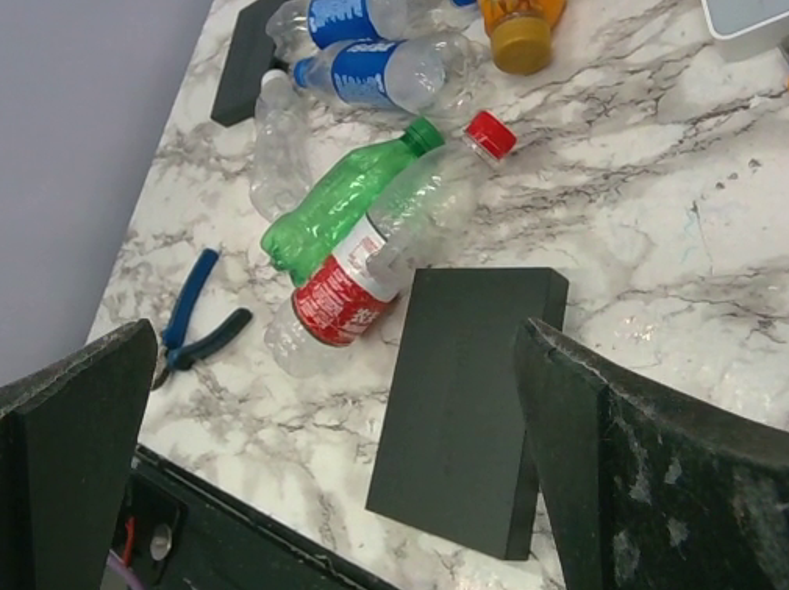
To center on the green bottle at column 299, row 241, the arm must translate left.
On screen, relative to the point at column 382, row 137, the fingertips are lower.
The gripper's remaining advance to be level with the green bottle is 220 millimeters.
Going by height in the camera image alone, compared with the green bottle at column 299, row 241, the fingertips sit lower.
